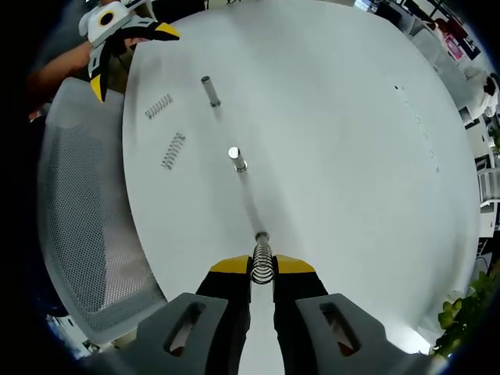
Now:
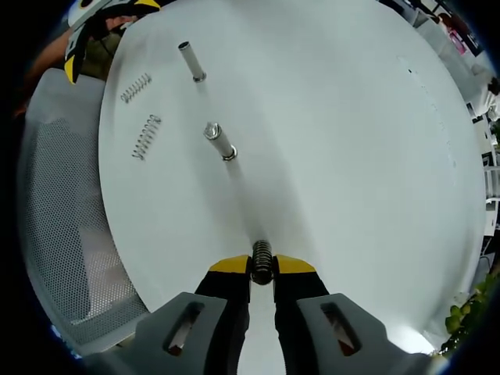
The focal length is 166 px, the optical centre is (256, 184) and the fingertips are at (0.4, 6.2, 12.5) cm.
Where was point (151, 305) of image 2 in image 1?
[168, 293]
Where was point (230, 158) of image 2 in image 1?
[242, 170]
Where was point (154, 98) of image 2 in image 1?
[176, 117]
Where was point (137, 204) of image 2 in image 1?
[165, 205]
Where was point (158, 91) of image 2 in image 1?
[180, 112]
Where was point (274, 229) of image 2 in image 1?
[275, 231]
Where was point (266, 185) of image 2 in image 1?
[268, 192]
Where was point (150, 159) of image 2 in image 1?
[177, 169]
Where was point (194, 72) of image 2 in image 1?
[211, 98]
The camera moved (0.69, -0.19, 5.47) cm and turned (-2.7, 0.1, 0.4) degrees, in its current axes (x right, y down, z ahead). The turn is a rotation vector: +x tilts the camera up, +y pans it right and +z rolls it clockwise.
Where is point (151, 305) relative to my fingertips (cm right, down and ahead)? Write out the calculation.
Match in image 1: (168, 293)
Lens distortion: too large to triangulate
Depth by eye ≈ 14.0 cm
Right of the camera ≈ -13.9 cm
Down from the camera ≈ 16.0 cm
From the fingertips = (right, down, depth) - fingertips = (-13.9, 16.0, 14.0) - (0.4, 6.2, 12.5) = (-14.3, 9.8, 1.5) cm
Between the fingers? no
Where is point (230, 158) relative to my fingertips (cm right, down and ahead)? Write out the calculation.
Match in image 1: (242, 170)
Lens distortion: small
With the camera's turn undone = (242, 170) rotated by (2.7, -0.1, -0.4) degrees = (242, 162)
Parallax in x = 242 - 230 = 12 px
Pixels from centre = 242 - 256 = -14 px
Depth = (focal length · move right - pixels from centre · move ahead) / parallax = (166 · 0.69 - (-14) · 5.47) / 12 = (114.54 - (-76.58)) / 12 = 191.12 / 12 = 15.9 cm
Right of the camera = (x - centre x) · depth / focal length = (230 - 256) · 15.9 / 166 = -2.5 cm
Down from the camera = (y - centre y) · depth / focal length = (158 - 184) · 15.9 / 166 = -2.5 cm
From the fingertips = (right, down, depth) - fingertips = (-2.5, -2.5, 15.9) - (0.4, 6.2, 12.5) = (-2.9, -8.7, 3.4) cm
Between the fingers? no
